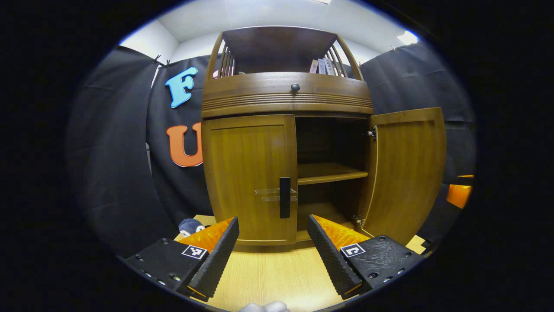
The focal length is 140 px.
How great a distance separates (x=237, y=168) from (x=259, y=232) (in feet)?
0.852

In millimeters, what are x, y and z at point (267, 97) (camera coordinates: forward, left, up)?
(343, 20, 190)

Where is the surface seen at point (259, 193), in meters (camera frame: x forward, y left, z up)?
(0.380, 0.043, -0.113)

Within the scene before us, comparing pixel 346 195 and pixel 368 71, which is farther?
pixel 368 71

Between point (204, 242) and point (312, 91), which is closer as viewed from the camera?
point (204, 242)

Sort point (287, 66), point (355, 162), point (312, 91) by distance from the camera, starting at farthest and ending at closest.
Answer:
point (287, 66)
point (355, 162)
point (312, 91)

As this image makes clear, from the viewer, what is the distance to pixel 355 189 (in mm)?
474

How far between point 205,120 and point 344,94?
0.421 metres

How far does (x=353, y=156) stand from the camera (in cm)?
49.3

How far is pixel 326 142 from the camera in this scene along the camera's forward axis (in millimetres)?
699

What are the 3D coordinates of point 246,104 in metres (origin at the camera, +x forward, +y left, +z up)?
(0.342, 0.077, 0.167)

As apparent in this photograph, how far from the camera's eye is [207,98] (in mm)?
330

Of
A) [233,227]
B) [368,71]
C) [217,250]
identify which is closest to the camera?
[217,250]

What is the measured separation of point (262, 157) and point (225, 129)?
133 mm

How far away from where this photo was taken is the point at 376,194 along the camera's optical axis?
1.143 ft

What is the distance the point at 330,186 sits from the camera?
73.7cm

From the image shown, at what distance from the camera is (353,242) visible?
3.04 inches

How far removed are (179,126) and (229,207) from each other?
672mm

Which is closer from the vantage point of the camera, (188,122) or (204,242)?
(204,242)

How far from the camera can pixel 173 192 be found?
713mm

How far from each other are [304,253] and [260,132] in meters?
0.532

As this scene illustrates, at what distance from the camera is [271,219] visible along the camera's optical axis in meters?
0.396

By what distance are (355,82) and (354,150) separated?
11.57 inches
